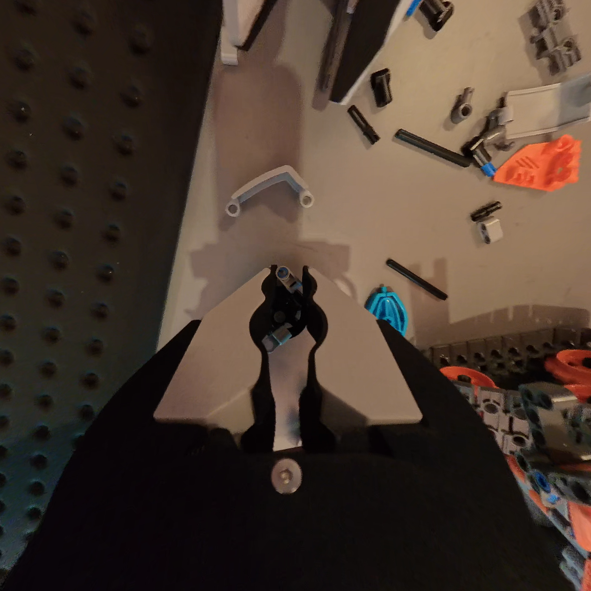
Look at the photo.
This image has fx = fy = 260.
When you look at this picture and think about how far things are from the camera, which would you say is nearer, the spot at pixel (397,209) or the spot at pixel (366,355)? the spot at pixel (366,355)
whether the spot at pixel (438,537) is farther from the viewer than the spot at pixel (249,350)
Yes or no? no
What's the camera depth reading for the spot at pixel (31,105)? around 119 millimetres
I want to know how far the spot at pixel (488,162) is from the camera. around 153 millimetres
